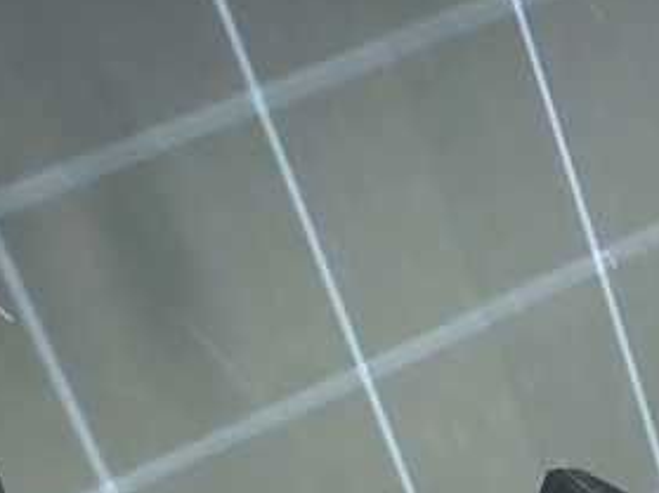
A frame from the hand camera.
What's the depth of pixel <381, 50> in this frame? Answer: approximately 35.5 cm
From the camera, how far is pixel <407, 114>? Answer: approximately 35.8 cm
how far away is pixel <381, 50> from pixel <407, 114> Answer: approximately 2.5 cm
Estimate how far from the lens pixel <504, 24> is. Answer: approximately 37.0 cm
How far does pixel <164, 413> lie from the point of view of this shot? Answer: approximately 33.0 cm
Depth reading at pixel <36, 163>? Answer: approximately 31.8 cm
